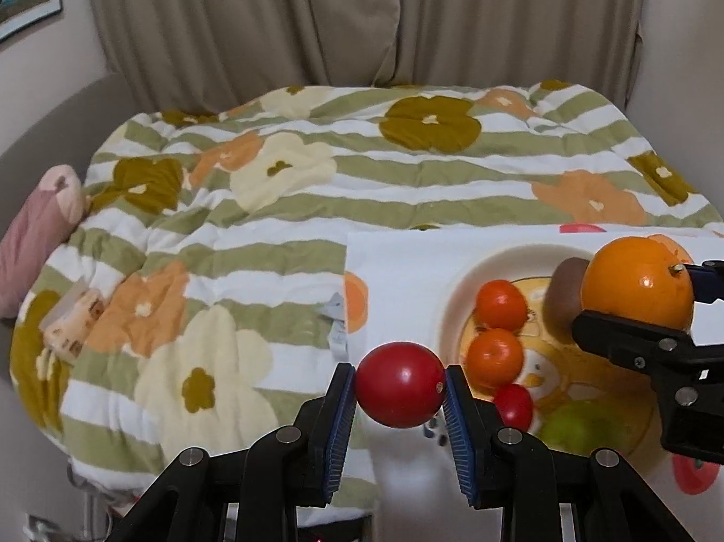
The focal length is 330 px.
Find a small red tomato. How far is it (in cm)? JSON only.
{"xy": [400, 376], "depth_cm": 10.5}
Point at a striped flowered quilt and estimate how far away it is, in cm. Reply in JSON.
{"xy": [210, 241], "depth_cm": 58.8}
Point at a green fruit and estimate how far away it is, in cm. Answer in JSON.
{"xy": [581, 426], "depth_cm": 14.4}
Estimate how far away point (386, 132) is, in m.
0.772
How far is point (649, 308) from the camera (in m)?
0.104
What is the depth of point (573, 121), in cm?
85.6
